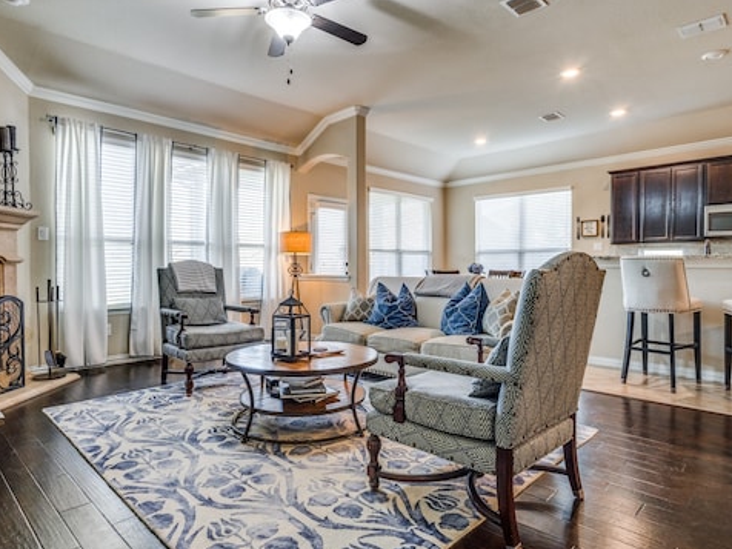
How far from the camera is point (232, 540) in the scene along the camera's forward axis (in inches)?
69.4

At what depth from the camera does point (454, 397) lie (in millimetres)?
1875

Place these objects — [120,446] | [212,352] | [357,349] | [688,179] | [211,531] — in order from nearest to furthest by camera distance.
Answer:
[211,531] → [120,446] → [357,349] → [212,352] → [688,179]

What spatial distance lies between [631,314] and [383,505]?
3.31 meters

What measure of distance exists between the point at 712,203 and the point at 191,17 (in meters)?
6.14

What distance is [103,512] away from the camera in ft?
6.46

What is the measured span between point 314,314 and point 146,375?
8.10 ft

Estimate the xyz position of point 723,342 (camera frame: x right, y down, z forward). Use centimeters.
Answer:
(323, 61, 411)

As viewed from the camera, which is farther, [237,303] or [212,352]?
[237,303]

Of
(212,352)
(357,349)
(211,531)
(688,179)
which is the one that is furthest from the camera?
(688,179)

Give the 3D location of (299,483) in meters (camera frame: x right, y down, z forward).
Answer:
(-0.33, 1.02, 2.21)

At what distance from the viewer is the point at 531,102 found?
5.40 meters

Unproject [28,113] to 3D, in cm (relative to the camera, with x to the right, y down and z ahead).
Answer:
(-322, -154, 427)

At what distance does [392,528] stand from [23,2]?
425 centimetres

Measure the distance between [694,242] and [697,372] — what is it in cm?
246

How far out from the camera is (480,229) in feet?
27.0

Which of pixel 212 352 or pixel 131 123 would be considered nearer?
pixel 212 352

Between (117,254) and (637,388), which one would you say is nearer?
(637,388)

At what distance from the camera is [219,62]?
4272mm

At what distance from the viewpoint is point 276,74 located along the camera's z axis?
455 cm

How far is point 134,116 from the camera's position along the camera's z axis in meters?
4.89

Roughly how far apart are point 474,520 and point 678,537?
2.59 ft

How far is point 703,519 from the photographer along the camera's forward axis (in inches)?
76.0
